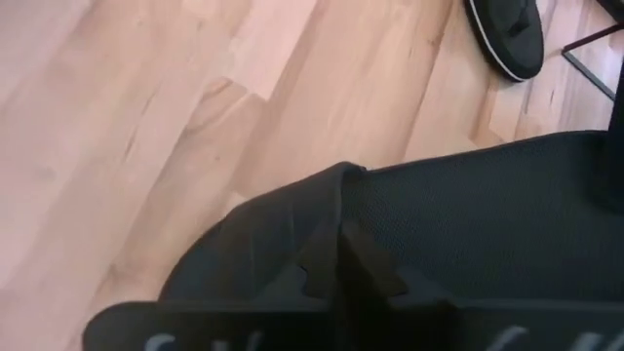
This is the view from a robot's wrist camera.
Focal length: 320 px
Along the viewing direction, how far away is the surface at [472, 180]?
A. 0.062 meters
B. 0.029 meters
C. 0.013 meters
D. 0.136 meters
D. 0.136 meters

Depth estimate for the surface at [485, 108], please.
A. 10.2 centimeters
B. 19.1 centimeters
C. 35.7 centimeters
C. 35.7 centimeters

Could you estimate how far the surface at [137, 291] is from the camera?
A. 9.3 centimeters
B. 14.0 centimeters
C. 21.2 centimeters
C. 21.2 centimeters

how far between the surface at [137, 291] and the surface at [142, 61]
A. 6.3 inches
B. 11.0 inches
A. 6.3 inches

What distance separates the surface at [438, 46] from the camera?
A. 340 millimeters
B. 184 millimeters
A. 340 millimeters

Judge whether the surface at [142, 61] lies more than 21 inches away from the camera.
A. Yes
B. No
B. No

